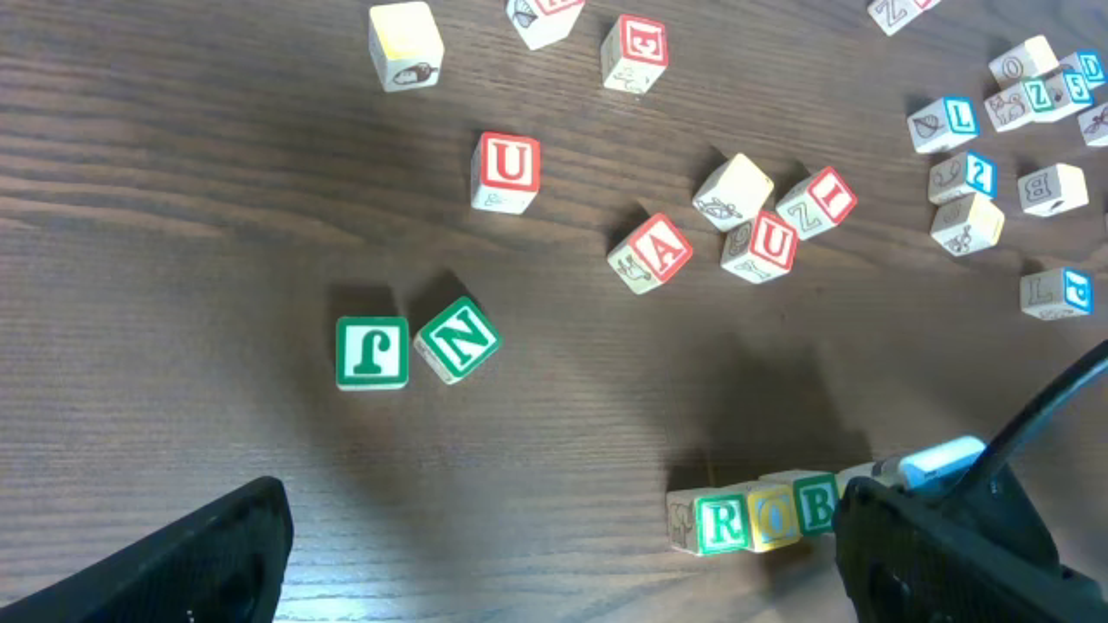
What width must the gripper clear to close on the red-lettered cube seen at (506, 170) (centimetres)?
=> About 3.4 cm.
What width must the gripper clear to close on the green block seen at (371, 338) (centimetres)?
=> About 3.0 cm.
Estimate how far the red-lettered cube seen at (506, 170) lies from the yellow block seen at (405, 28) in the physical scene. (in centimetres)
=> About 8.8 cm.
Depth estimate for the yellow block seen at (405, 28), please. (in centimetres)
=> About 28.3 cm.
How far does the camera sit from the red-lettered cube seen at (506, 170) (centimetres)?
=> About 28.6 cm.
